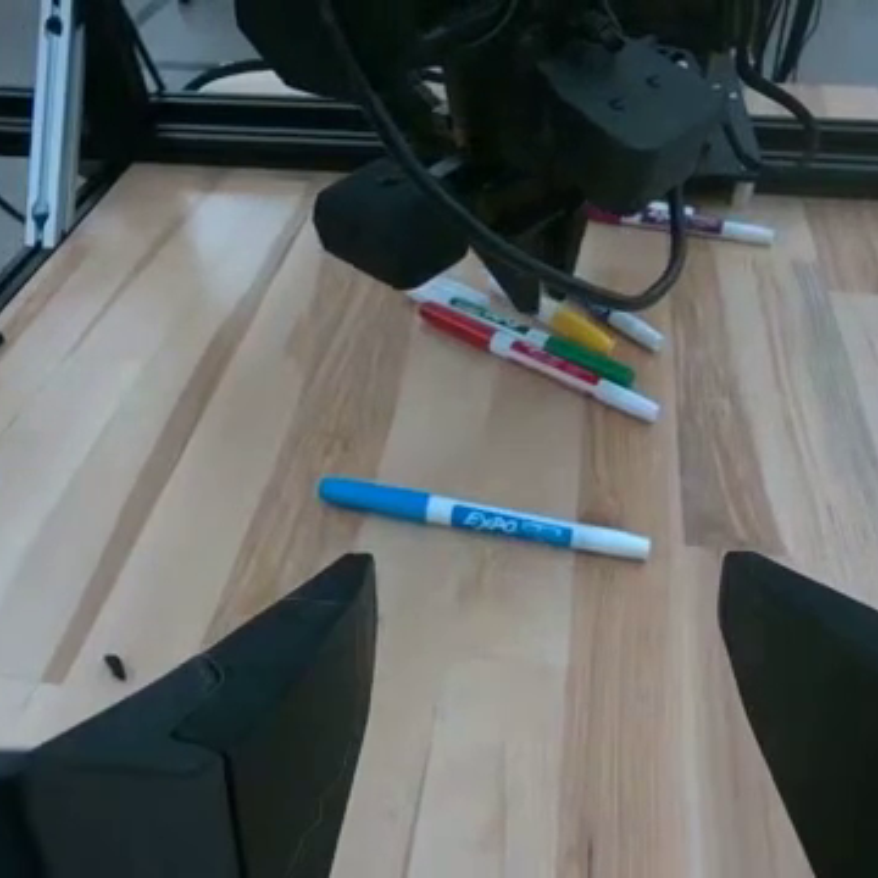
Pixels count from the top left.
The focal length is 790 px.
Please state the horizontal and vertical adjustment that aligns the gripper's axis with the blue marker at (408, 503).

3.7 cm left, then 8.1 cm down

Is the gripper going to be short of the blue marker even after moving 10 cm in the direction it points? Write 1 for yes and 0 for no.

1

